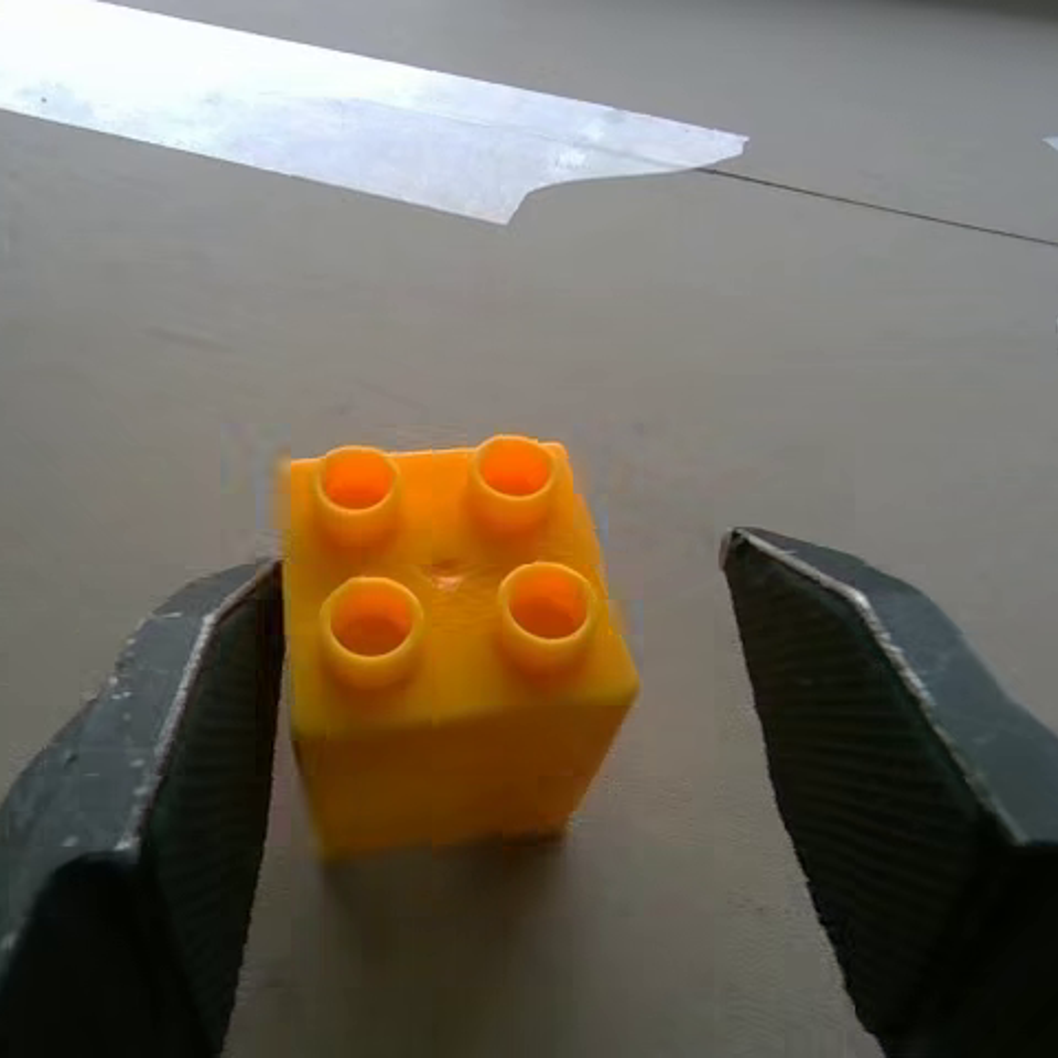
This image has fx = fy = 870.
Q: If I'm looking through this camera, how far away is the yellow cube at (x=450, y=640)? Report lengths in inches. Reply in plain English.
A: Measured from the camera, the yellow cube at (x=450, y=640) is 3.3 in away.
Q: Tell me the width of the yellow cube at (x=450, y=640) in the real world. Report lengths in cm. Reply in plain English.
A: The estimated width of the yellow cube at (x=450, y=640) is 3.3 cm.
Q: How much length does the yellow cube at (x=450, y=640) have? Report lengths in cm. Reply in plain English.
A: The length of the yellow cube at (x=450, y=640) is about 4.6 cm.
